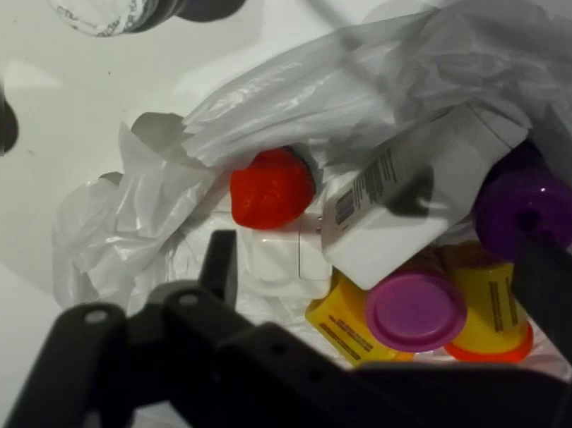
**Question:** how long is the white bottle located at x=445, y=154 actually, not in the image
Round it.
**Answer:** 0.10 m

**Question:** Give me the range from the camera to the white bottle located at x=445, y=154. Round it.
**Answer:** 0.23 m

